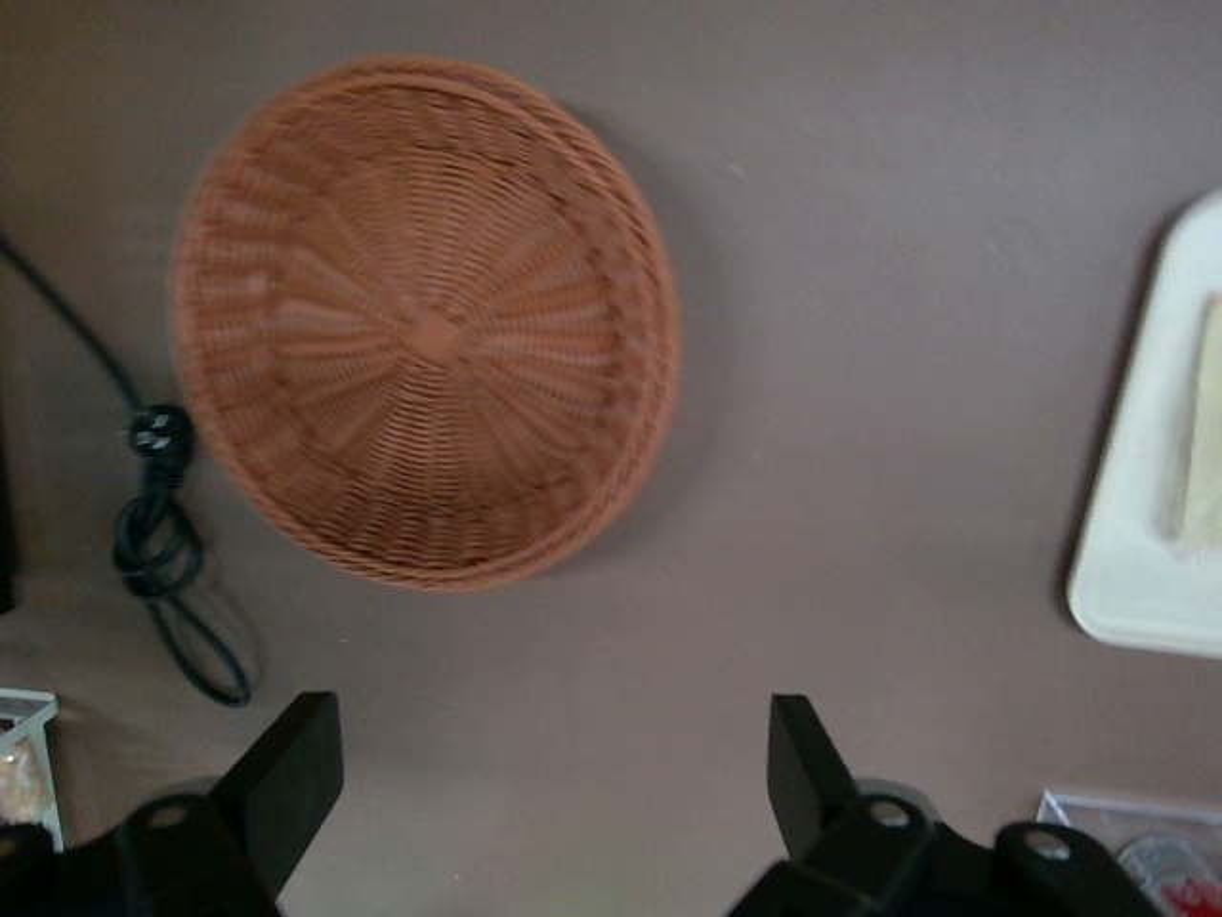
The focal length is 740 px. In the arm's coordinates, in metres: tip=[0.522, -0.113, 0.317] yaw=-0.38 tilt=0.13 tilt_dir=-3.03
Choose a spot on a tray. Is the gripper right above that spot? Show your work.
Tray: at (1146, 514)
Spot straight below the gripper: (645, 458)
Offset right in the picture ≈ 0.297 m
Offset up in the picture ≈ -0.044 m
Picture right, in the arm's axes = (cos(yaw), sin(yaw)) = (cos(-0.38), sin(-0.38)) = (0.929, -0.371)
Picture up, in the arm's axes = (-sin(yaw), cos(yaw)) = (0.371, 0.929)
Move = offset right · picture right + offset up · picture up = 0.297 · (0.929, -0.371) + (-0.044) · (0.371, 0.929) = (0.260, -0.151) m
Goal = tip + move = (0.522, -0.113) + (0.260, -0.151) = (0.782, -0.264) m
Distance to move = √(0.260² + (-0.151)²) = 0.301 m
Lined up (within 0.02 m)? 0.301 ≥ 0.02, so no
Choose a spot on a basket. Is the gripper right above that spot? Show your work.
Basket: at (424, 316)
Spot straight below the gripper: (645, 458)
Offset right in the picture ≈ -0.136 m
Offset up in the picture ≈ 0.078 m
Picture right, in the arm's axes = (cos(yaw), sin(yaw)) = (cos(-0.38), sin(-0.38)) = (0.929, -0.371)
Picture up, in the arm's axes = (-sin(yaw), cos(yaw)) = (0.371, 0.929)
Move = offset right · picture right + offset up · picture up = -0.136 · (0.929, -0.371) + 0.078 · (0.371, 0.929) = (-0.097, 0.123) m
Goal = tip + move = (0.522, -0.113) + (-0.097, 0.123) = (0.425, 0.010) m
Distance to move = √((-0.097)² + 0.123²) = 0.157 m
Lined up (within 0.02 m)? 0.157 ≥ 0.02, so no
